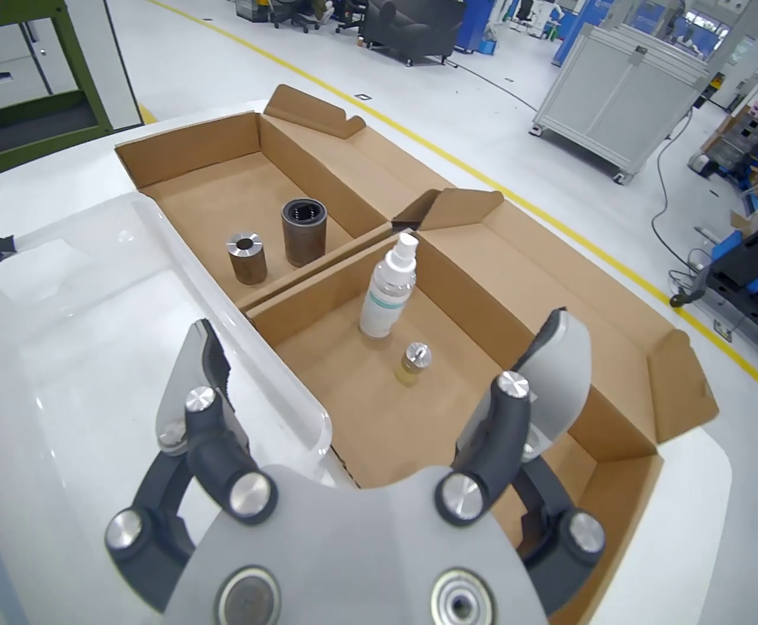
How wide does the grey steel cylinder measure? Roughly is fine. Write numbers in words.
Thirty-seven millimetres.

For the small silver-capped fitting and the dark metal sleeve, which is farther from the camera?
The dark metal sleeve.

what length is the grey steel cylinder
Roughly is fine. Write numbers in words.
Sixty millimetres.

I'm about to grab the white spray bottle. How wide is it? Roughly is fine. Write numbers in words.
Thirty-nine millimetres.

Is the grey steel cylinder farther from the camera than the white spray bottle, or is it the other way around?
The grey steel cylinder.

